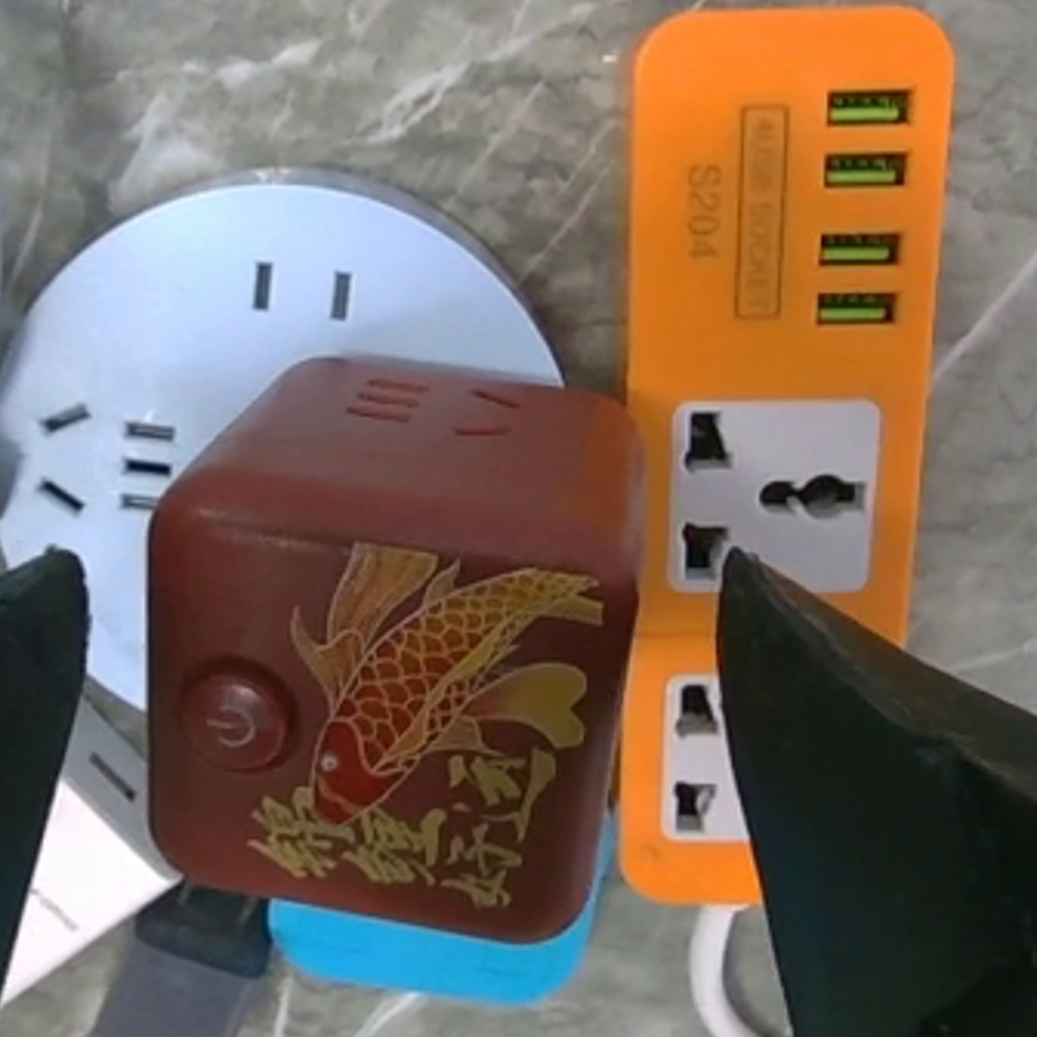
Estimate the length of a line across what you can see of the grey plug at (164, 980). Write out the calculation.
True span ≈ 2.6 cm
Opposite edges: (120, 963), (244, 1012)
Apparent span = √((244 − 120)² + (1012 − 963)²) = 133 px
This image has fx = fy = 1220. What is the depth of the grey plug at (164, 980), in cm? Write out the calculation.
Distance = focal length × true span ÷ apparent span = 1220 × 2.6 ÷ 133 = 23.8 cm
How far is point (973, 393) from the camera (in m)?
0.233
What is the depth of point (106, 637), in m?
0.212
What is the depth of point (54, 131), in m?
0.216
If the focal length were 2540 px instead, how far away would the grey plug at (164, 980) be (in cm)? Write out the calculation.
Distance = focal length × true span ÷ apparent span = 2540 × 2.6 ÷ 133 = 49.7 cm
